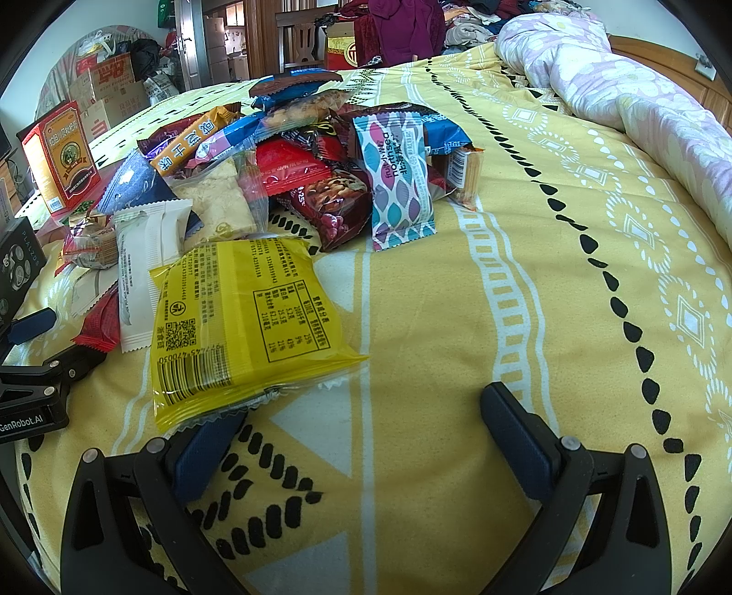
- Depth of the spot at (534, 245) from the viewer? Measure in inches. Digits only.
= 5.9
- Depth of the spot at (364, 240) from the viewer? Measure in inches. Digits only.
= 6.1
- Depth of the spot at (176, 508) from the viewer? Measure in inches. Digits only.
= 1.5
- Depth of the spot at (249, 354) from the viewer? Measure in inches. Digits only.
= 3.4
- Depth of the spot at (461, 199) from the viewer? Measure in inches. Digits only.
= 7.1
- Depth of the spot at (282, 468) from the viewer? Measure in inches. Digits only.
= 3.1
